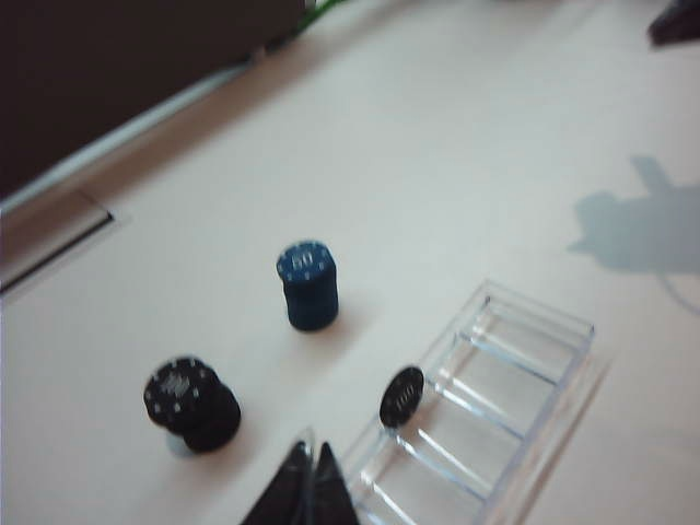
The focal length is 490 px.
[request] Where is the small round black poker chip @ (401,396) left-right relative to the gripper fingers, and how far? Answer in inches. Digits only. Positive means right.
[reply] 1.3
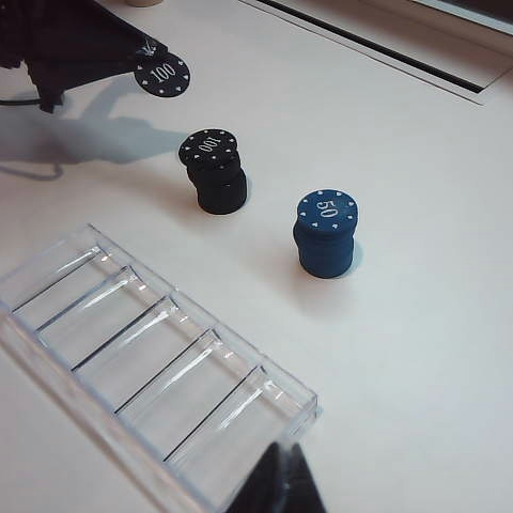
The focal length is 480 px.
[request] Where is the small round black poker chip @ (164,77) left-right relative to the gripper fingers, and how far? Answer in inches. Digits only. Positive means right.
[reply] -4.7
